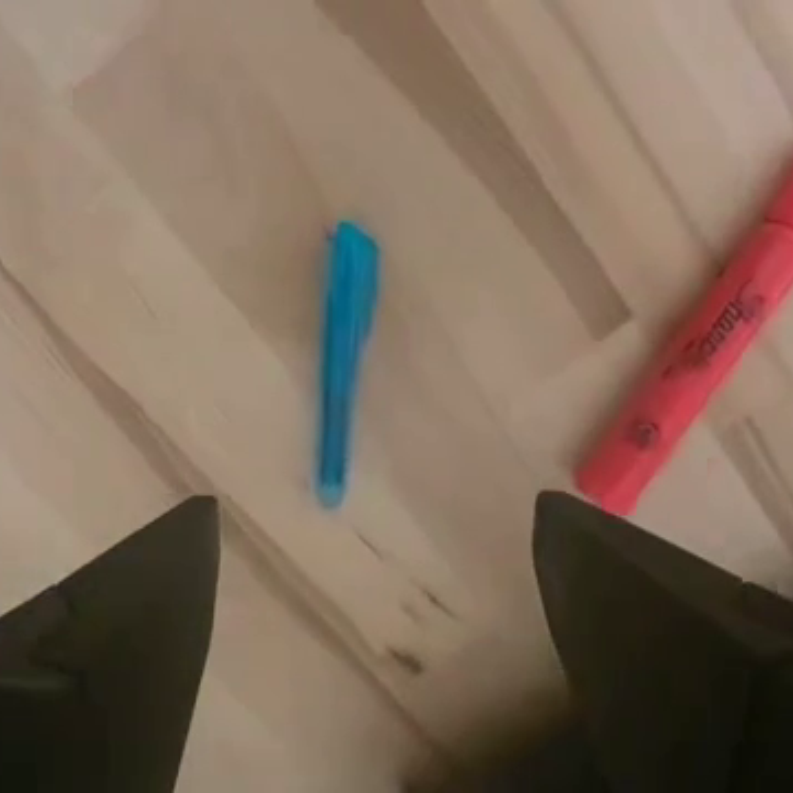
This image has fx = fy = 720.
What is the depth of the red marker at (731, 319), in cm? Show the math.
True span ≈ 1.9 cm
Endpoints: (699, 296), (754, 336)
Apparent span = √((754 − 699)² + (336 − 296)²) = 68 px
Depth = focal length × true span / apparent span = 720 × 1.9 / 68 = 20.1 cm
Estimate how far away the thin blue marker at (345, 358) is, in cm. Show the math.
True span ≈ 9.1 cm
Endpoints: (335, 508), (355, 222)
Apparent span = √((355 − 335)² + (508 − 222)²) = 287 px
Depth = focal length × true span / apparent span = 720 × 9.1 / 287 = 22.8 cm
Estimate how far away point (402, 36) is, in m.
0.19
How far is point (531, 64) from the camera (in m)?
0.20
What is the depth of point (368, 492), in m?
0.23
